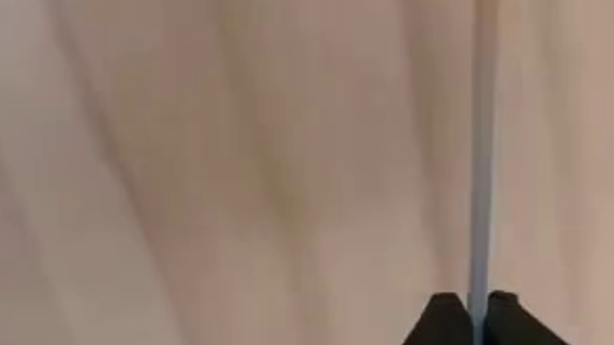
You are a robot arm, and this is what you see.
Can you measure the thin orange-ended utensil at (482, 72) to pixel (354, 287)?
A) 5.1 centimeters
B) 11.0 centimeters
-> A
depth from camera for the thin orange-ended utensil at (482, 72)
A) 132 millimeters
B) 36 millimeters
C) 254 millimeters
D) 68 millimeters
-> A
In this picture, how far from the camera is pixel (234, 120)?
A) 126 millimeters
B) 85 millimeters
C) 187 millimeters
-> A
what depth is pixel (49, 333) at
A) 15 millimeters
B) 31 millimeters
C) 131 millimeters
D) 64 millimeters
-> C
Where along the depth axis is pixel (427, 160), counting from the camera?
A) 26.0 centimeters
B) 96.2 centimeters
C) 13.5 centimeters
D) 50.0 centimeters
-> C
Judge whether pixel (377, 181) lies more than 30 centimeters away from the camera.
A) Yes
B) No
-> B
